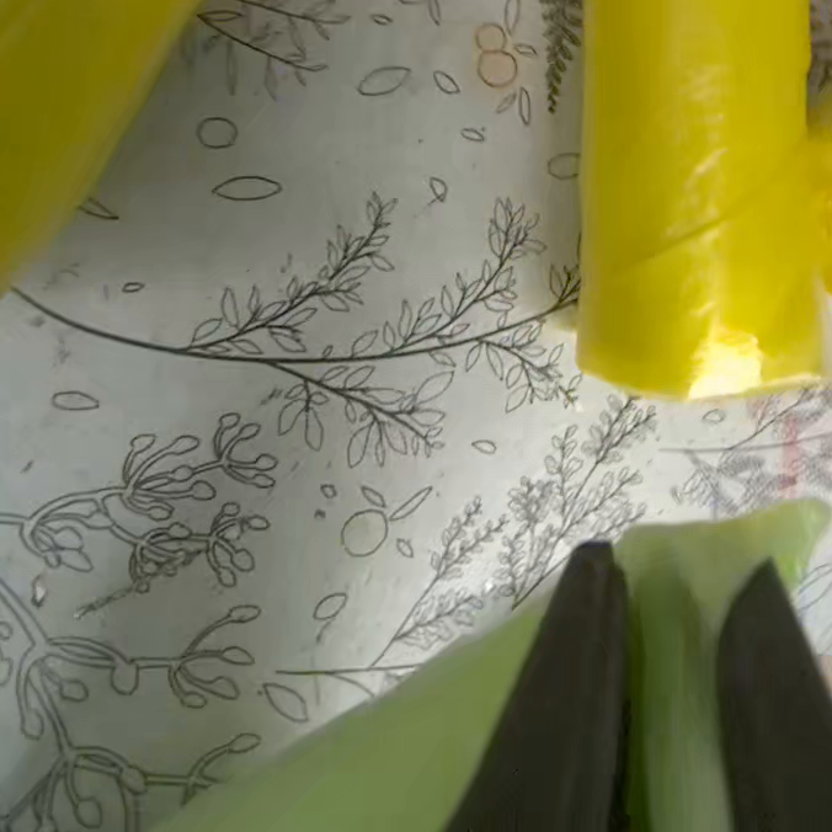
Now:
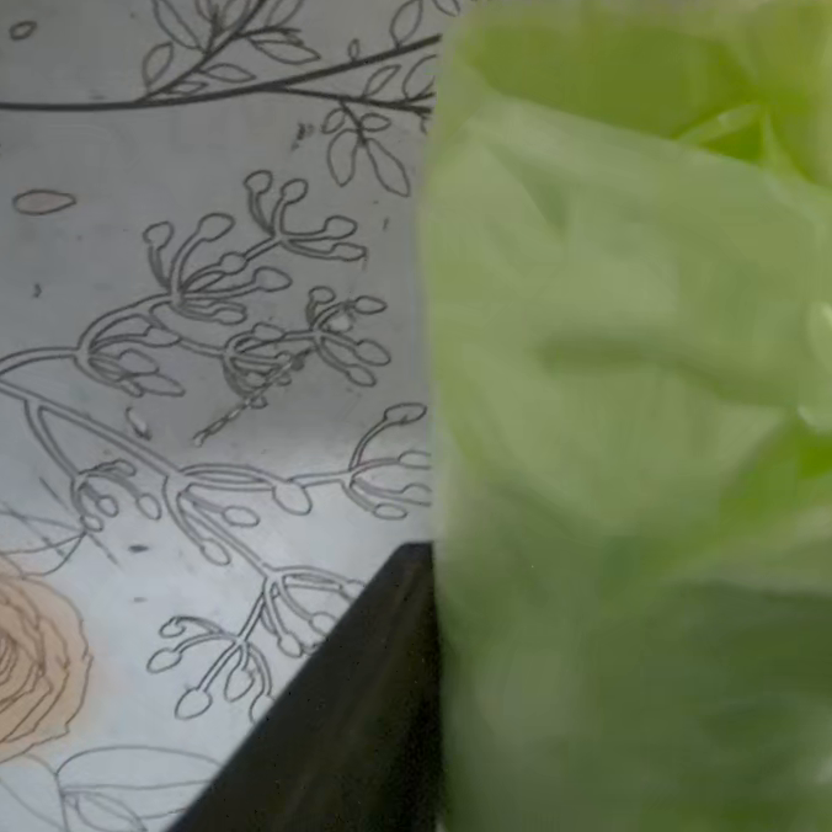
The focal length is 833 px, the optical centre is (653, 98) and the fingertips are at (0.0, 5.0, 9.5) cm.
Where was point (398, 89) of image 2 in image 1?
[341, 381]
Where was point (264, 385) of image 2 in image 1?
[154, 574]
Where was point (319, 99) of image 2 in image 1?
[293, 375]
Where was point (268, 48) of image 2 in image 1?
[278, 337]
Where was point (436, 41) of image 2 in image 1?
[374, 359]
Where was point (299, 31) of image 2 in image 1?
[301, 332]
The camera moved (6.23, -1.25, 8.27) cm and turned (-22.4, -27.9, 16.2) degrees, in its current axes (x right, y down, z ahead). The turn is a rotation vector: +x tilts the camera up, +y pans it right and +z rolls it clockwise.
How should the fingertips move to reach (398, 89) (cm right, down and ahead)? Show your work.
In image 1: (341, 381)
Lens distortion: small
With the camera's turn undone = (341, 381) rotated by (22.4, 27.9, -16.2) degrees = (803, 51)
Disparity in x = 803 - 398 = 405 px
Pixels from centre = 803 - 653 = 150 px
Depth = (focal length × move right - pixels from centre × move ahead) / disparity = (833 × 6.23 - 150 × 8.27) / 405 = (5189.59 - 1240.5) / 405 = 3949.09 / 405 = 9.8 cm
Right of the camera = (x - centre x) × depth / focal length = (398 - 653) × 9.8 / 833 = -3.0 cm
Down from the camera = (y - centre y) × depth / focal length = (89 - 98) × 9.8 / 833 = -0.1 cm
From the fingertips = (right, down, depth) - fingertips = (-3.0, -0.1, 9.8) - (0.0, 5.0, 9.5) = (-3.0, -5.1, 0.3) cm
Between the fingers? no
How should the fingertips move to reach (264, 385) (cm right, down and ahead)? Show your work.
In image 1: (154, 574)
Lens distortion: small
With the camera's turn undone = (154, 574) rotated by (22.4, 27.9, -16.2) degrees = (712, 216)
Disparity in x = 712 - 264 = 448 px
Pixels from centre = 712 - 653 = 59 px
Depth = (focal length × move right - pixels from centre × move ahead) / disparity = (833 × 6.23 - 59 × 8.27) / 448 = (5189.59 - 487.93) / 448 = 4701.66 / 448 = 10.5 cm
Right of the camera ≈ -4.9 cm
Down from the camera ≈ 3.4 cm
From the fingertips = (right, down, depth) - fingertips = (-4.9, 3.4, 10.5) - (0.0, 5.0, 9.5) = (-4.9, -1.6, 1.0) cm
Between the fingers? no
